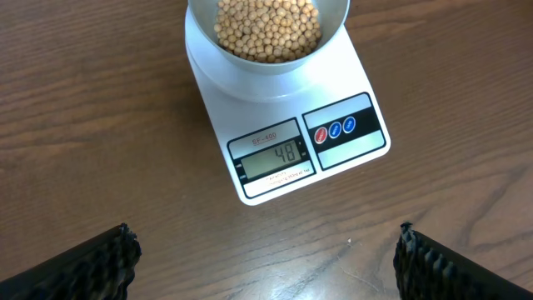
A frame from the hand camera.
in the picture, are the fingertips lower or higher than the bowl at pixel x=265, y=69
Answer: lower
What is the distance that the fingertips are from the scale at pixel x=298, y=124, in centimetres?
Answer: 17.0
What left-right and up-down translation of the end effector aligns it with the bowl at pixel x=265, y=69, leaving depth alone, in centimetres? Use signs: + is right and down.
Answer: [-0.2, -3.8]
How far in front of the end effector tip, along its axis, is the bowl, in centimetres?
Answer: 13.6
